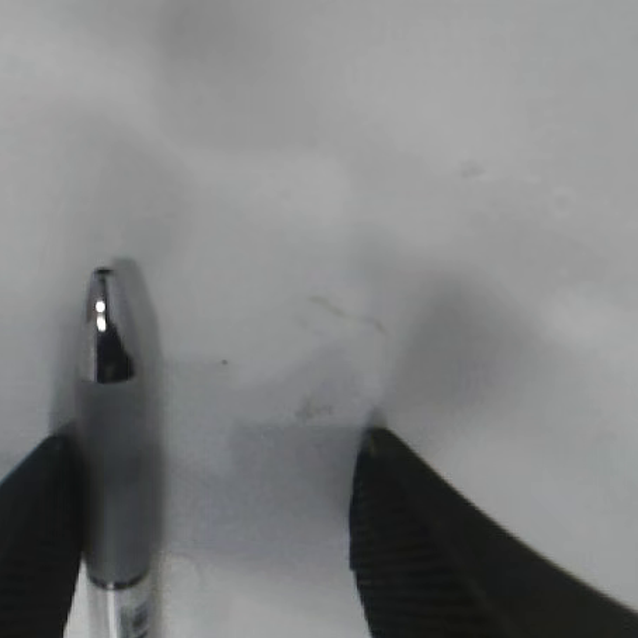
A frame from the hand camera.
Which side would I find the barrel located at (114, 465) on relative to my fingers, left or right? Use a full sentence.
To center on the barrel located at (114, 465), the arm must translate left.
